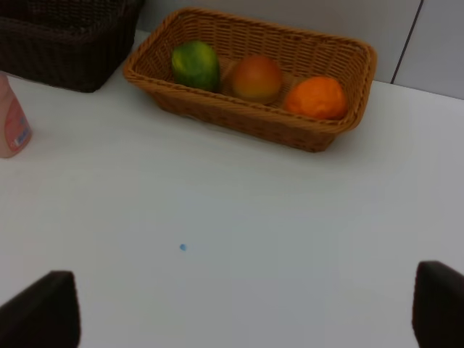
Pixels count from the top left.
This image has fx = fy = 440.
1. Along the approach direction, how far is the light basket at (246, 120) past the fingertips, in cm? No need to be exact. Digits only.
40
2. With respect to the gripper, is the light basket located on the left or on the right?
right
